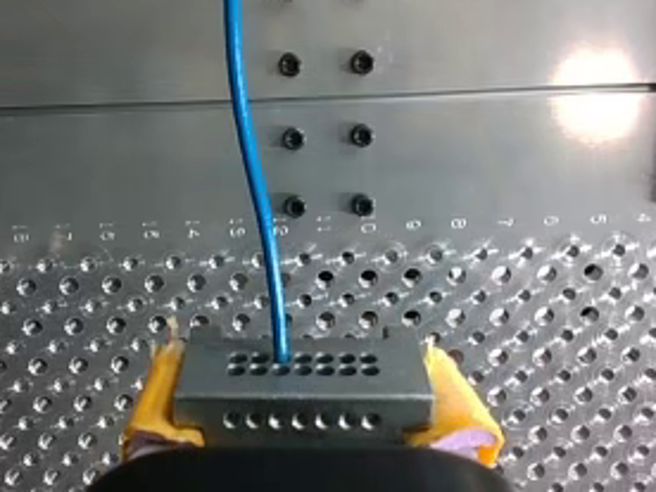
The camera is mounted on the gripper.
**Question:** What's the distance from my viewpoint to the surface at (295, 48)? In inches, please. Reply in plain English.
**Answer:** Its depth is about 12.0 inches.

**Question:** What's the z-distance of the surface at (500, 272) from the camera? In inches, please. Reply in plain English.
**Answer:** About 13.1 inches.

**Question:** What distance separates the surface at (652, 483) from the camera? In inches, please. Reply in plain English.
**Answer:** Approximately 14.0 inches.

